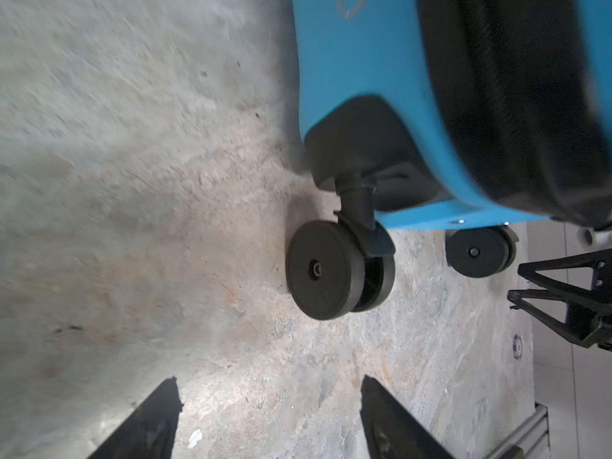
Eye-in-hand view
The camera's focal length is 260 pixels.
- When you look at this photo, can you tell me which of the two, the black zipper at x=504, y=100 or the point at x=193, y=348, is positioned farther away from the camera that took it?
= point at x=193, y=348
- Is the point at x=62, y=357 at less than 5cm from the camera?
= nope
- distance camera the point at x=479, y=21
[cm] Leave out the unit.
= 10
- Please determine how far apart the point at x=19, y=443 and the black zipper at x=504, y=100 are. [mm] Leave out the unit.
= 216
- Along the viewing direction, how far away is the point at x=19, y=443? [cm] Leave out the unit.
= 8
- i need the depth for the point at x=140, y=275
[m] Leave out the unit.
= 0.12
